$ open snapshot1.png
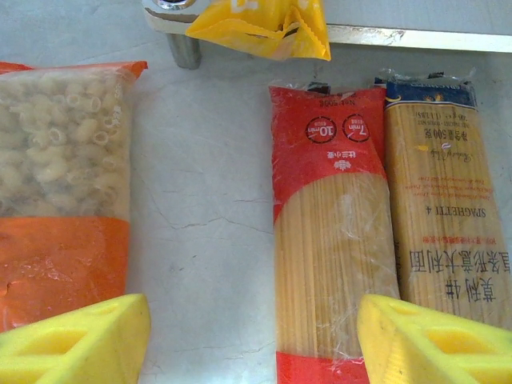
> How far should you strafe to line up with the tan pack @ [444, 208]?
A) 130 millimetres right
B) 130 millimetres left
A
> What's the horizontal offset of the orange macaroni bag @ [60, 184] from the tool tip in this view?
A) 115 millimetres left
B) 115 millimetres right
A
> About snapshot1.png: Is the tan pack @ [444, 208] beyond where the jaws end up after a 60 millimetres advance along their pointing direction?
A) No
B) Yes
B
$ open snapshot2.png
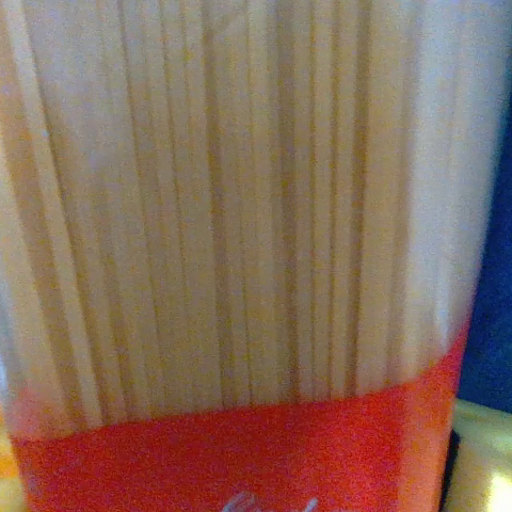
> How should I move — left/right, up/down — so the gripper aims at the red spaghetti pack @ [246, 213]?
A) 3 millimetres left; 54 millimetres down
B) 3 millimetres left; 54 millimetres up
B
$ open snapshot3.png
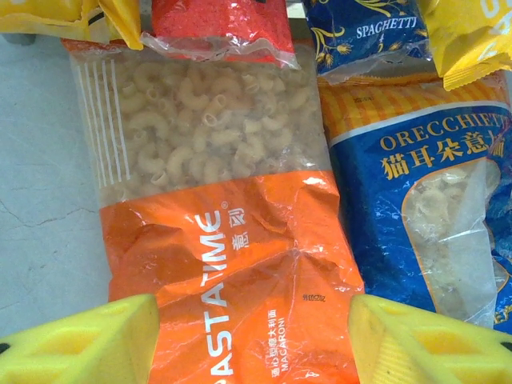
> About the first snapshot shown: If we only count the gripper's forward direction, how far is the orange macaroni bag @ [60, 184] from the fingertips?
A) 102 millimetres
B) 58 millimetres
A
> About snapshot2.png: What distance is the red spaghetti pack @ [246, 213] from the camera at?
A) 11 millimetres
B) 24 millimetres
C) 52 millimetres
C
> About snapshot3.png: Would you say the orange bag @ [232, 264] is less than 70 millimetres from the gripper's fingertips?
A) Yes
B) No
B
